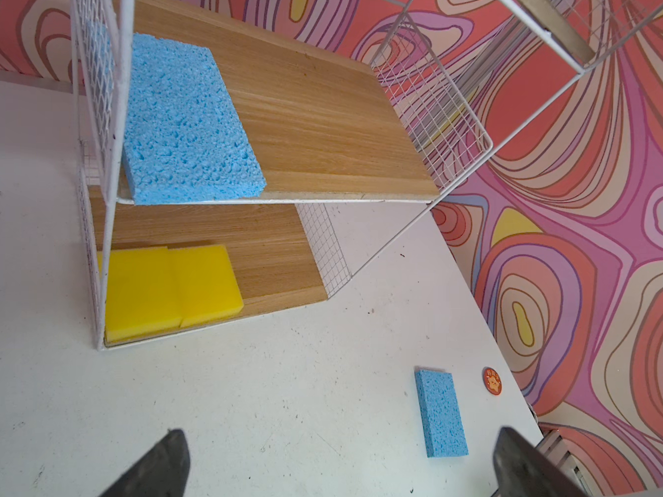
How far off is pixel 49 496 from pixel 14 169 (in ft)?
1.08

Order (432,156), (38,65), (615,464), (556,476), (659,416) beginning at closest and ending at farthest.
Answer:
(556,476)
(38,65)
(659,416)
(615,464)
(432,156)

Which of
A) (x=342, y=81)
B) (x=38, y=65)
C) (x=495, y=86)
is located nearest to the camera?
(x=342, y=81)

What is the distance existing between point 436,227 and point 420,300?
23.3cm

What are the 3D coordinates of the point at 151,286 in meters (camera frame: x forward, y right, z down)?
(0.369, -0.196, 0.040)

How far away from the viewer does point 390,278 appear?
642 mm

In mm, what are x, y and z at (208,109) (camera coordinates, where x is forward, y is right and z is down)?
(228, -82, -87)

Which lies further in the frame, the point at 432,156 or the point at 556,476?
the point at 432,156

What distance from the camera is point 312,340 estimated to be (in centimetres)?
48.8

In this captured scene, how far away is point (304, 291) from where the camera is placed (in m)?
0.51

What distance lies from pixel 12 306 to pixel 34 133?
0.22 metres

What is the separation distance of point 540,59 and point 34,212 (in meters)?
0.90

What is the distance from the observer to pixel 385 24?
0.63 metres

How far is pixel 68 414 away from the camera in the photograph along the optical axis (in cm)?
31.6

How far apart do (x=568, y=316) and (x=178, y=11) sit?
0.78 metres

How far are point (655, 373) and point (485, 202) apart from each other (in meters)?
0.43

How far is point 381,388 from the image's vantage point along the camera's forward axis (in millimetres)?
509

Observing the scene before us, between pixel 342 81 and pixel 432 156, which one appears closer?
pixel 342 81

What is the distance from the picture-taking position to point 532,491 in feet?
0.24

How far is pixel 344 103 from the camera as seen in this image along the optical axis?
13.77 inches

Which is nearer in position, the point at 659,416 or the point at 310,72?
the point at 310,72

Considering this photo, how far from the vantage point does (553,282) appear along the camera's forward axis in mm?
680

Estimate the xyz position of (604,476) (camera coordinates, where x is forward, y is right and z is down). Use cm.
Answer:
(62.2, 53.8, 42.1)
